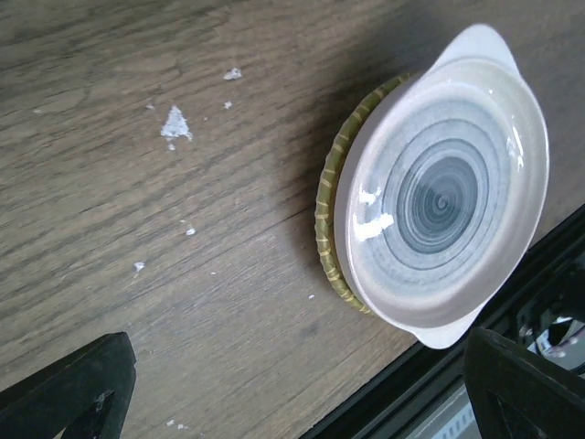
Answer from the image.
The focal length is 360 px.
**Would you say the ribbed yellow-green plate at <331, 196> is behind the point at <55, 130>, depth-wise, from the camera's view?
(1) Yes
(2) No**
(1)

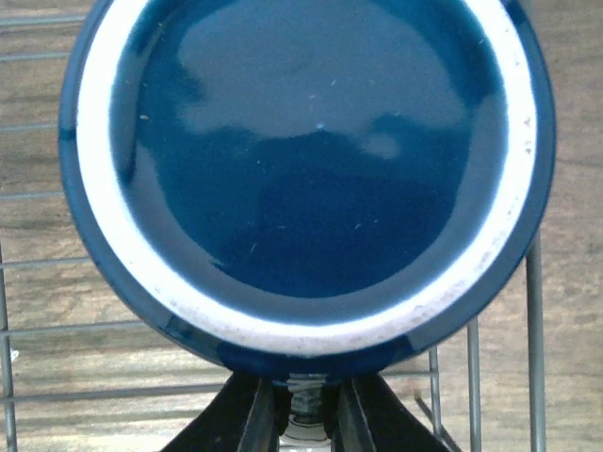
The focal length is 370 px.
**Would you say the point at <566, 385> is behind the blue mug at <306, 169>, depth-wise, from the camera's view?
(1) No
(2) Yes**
(2)

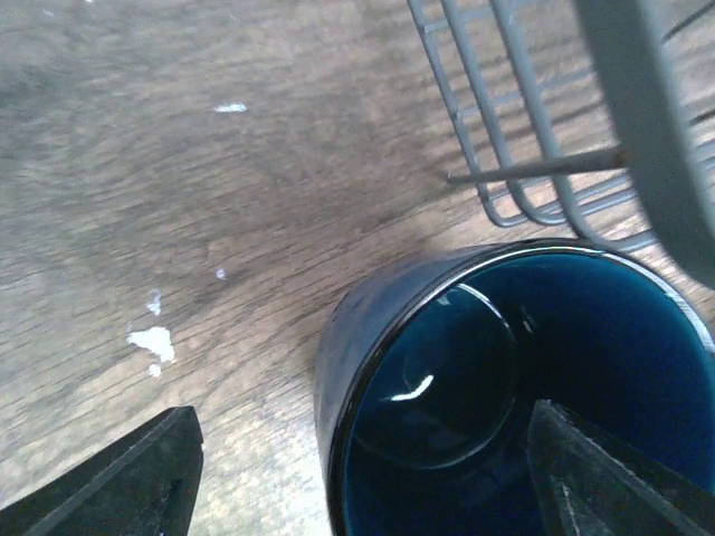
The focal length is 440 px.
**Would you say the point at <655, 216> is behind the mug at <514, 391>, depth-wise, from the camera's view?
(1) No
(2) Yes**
(1)

